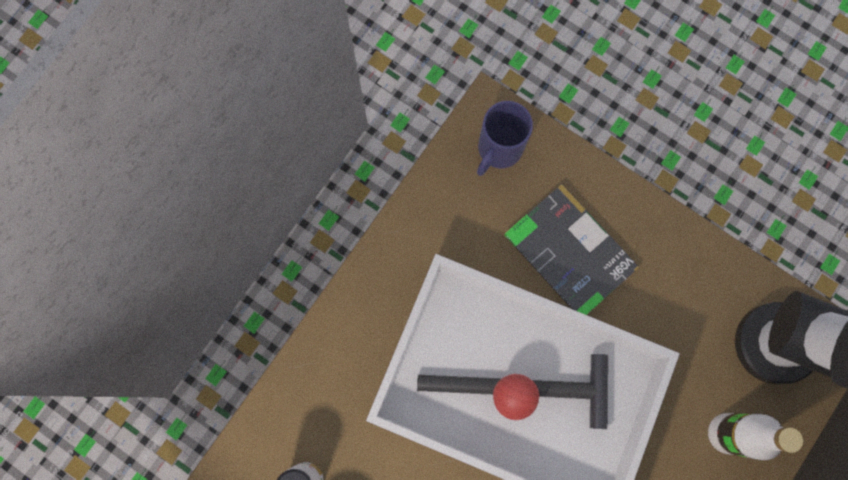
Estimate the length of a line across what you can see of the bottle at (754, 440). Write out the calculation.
Real size ≈ 5.9 cm
Edges: (753, 458), (757, 415)
Apparent size = sqrt((757 - 753)^2 + (458 - 415)^2) = 43 px
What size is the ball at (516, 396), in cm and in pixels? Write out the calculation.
Real size ≈ 6.5 cm
Edges: (516, 374), (516, 420)
Apparent size = 420 - 374 = 46 px
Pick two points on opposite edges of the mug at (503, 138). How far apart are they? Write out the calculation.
Real size ≈ 10.7 cm
Edges: (497, 167), (512, 102)
Apparent size = sqrt((512 - 497)^2 + (167 - 102)^2) = 67 px
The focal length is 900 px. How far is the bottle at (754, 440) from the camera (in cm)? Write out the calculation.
Depth = focal length * real size / apparent size = 900 * 5.9 / 43 = 123.5 cm
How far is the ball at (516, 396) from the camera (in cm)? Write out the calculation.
Depth = focal length * real size / apparent size = 900 * 6.5 / 46 = 127.2 cm
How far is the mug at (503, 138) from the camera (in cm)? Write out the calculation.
Depth = focal length * real size / apparent size = 900 * 10.7 / 67 = 143.7 cm
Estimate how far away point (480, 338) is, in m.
1.368
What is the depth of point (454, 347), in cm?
136.6
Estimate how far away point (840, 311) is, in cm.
118.9
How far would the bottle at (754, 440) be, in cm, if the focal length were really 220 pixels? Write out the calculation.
Depth = focal length * real size / apparent size = 220 * 5.9 / 43 = 30.2 cm
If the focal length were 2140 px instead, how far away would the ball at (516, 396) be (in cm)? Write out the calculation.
Depth = focal length * real size / apparent size = 2140 * 6.5 / 46 = 302.4 cm
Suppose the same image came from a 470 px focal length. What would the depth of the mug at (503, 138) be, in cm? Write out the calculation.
Depth = focal length * real size / apparent size = 470 * 10.7 / 67 = 75.1 cm
